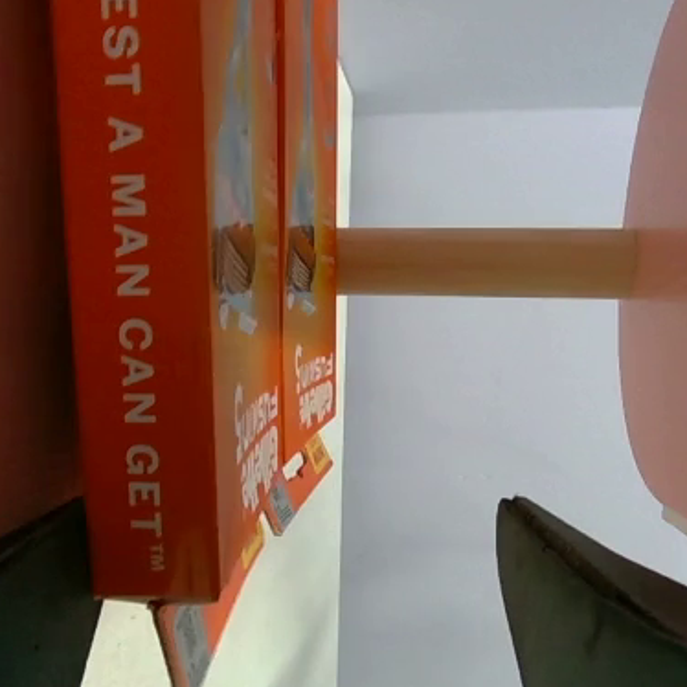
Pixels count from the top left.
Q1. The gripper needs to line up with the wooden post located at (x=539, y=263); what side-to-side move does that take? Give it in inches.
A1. 3.4 right

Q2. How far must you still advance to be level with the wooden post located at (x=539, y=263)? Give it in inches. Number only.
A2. 6.2

